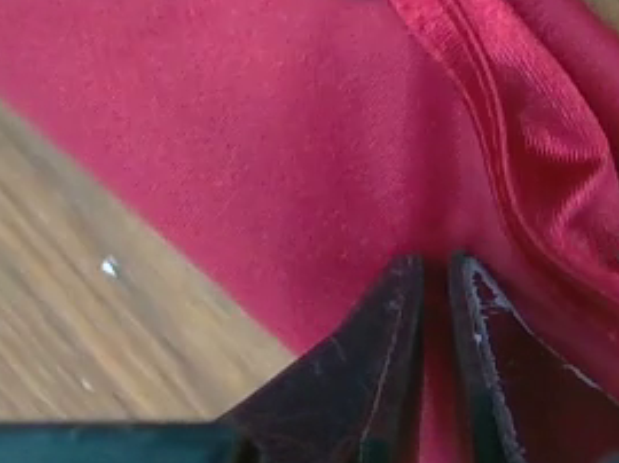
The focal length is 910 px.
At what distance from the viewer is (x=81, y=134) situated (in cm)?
16.6

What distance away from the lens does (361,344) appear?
105mm

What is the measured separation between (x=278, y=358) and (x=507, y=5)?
8.4 cm

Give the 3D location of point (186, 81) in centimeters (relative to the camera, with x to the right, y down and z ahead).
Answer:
(-2.0, -2.5, 15.4)

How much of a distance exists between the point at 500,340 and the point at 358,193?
0.164ft

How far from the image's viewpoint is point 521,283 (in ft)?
0.464

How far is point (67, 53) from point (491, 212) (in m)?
0.077

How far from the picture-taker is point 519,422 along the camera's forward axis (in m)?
0.082

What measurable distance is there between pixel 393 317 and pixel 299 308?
48 millimetres

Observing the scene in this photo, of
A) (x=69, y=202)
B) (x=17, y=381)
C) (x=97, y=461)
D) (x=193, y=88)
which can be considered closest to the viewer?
(x=97, y=461)

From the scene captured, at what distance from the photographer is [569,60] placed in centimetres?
12.8

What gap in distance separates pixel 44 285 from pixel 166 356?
0.093 feet

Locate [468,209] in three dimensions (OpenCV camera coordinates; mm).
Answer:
(26, -3, 143)

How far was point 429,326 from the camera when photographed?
0.493 ft

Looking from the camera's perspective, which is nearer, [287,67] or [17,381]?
[287,67]

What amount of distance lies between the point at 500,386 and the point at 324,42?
0.231ft

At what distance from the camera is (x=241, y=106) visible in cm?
15.1

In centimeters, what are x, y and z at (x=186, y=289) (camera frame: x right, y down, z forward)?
(-2.3, 1.1, 17.8)

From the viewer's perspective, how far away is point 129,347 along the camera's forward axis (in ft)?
0.623

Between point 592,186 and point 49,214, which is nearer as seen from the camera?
point 592,186

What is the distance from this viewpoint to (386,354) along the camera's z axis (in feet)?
0.339

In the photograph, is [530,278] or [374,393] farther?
[530,278]

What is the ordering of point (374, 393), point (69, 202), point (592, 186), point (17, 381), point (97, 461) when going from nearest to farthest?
1. point (97, 461)
2. point (374, 393)
3. point (592, 186)
4. point (69, 202)
5. point (17, 381)
